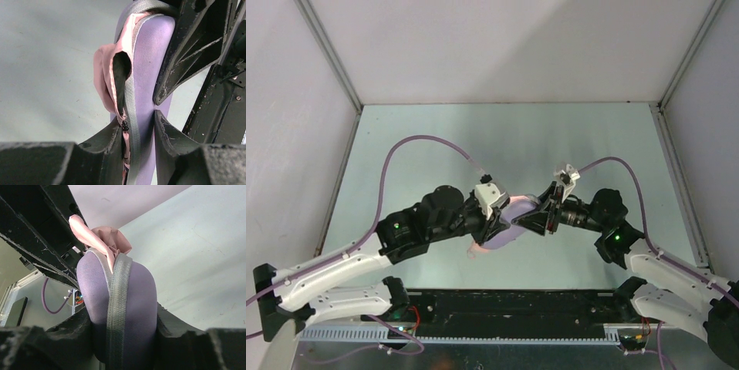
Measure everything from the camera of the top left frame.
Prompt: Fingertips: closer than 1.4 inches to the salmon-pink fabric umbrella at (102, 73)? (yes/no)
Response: no

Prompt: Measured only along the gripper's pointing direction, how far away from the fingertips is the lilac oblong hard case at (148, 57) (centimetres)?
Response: 1.1 centimetres

